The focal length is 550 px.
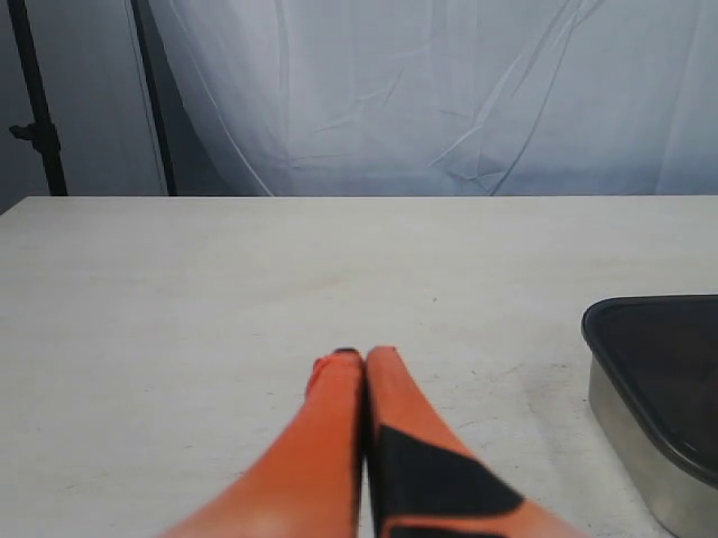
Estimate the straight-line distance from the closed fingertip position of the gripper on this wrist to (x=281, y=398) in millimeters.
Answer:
287

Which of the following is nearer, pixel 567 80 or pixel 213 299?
pixel 213 299

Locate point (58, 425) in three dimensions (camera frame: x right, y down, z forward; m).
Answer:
(-0.198, 0.121, 0.371)

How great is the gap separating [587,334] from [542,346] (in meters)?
0.092

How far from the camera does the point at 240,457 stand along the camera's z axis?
1.133 ft

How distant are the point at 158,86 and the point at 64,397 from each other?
788mm

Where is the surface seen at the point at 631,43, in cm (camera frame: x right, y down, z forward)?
(33.3, -24.4, 67.8)

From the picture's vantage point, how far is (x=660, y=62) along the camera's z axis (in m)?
0.689

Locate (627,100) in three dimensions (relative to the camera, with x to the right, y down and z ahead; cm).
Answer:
(34.5, -18.3, 71.2)

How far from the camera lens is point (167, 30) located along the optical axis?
2.460ft

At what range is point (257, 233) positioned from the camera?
61.6cm

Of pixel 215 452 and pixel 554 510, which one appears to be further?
pixel 215 452

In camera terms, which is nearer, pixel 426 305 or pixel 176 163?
pixel 426 305

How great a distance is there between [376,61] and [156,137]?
58.2 centimetres

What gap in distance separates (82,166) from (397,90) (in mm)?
722

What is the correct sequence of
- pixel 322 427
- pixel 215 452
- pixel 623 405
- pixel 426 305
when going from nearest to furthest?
pixel 322 427 → pixel 623 405 → pixel 215 452 → pixel 426 305

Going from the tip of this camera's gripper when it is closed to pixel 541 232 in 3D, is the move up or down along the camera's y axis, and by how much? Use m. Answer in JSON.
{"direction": "up", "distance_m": 0.044}

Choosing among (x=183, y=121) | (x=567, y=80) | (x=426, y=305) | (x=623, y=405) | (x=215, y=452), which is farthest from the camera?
(x=183, y=121)

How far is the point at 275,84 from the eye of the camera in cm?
71.1

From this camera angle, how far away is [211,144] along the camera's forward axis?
830 millimetres

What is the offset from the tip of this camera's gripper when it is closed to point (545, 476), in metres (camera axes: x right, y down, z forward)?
(0.111, 0.107, 0.212)

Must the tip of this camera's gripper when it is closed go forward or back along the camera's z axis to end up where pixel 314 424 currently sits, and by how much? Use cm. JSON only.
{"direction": "back", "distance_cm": 3.5}

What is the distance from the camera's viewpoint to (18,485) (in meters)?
0.329

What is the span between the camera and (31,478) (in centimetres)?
33.4

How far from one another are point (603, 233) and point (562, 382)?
0.875ft

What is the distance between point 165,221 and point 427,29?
38.9 centimetres

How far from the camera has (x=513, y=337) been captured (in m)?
0.450
